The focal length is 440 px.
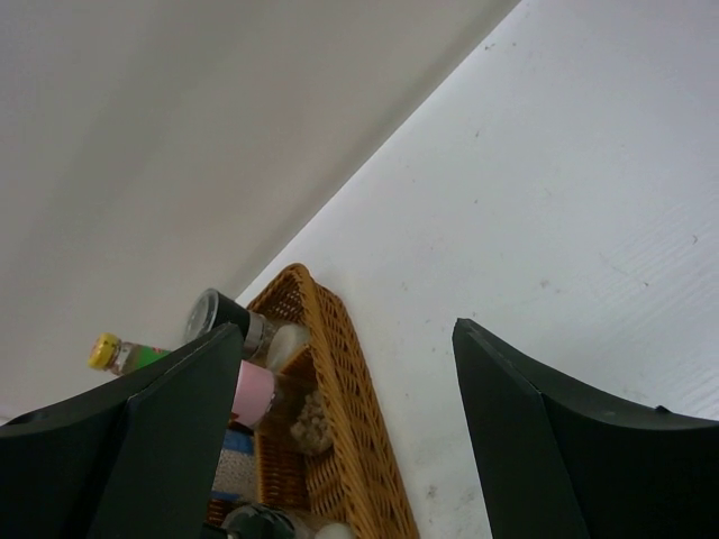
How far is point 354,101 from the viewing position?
0.581m

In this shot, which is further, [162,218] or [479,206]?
[162,218]

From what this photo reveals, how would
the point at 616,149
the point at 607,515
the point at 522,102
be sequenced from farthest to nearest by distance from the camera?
the point at 522,102 > the point at 616,149 > the point at 607,515

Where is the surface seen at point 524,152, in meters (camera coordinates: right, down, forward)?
(0.148, -0.110, 0.400)

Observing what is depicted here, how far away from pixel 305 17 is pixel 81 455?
0.546 metres

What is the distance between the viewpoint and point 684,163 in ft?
0.951

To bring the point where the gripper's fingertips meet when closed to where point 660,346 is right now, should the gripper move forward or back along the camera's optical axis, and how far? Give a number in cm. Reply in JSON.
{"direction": "forward", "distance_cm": 10.3}

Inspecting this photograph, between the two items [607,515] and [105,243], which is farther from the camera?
[105,243]

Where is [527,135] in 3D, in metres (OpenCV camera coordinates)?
(0.154, -0.128, 0.407)

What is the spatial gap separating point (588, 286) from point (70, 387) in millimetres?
905

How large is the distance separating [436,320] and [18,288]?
2.127ft

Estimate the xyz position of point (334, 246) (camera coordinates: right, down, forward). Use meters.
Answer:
(-0.035, -0.035, 0.567)

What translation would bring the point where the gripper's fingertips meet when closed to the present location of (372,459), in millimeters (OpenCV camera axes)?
(13, 119, 177)

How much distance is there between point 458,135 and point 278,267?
322 mm

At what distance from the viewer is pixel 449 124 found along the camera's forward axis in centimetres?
50.6

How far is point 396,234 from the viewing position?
1.589 ft

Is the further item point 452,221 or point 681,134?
point 452,221

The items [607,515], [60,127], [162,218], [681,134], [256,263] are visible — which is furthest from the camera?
[256,263]

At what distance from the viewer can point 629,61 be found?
0.360 meters

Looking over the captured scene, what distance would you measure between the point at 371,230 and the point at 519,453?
44.3cm

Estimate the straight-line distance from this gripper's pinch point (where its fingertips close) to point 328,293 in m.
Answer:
0.333

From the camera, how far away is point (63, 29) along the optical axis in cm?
46.7

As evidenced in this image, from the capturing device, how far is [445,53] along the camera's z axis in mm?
562

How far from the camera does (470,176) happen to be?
439 mm

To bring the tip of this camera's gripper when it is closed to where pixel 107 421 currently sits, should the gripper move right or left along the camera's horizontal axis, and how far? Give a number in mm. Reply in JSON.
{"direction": "left", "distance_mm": 37}

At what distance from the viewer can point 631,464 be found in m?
0.051

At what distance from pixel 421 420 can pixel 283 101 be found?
16.72 inches
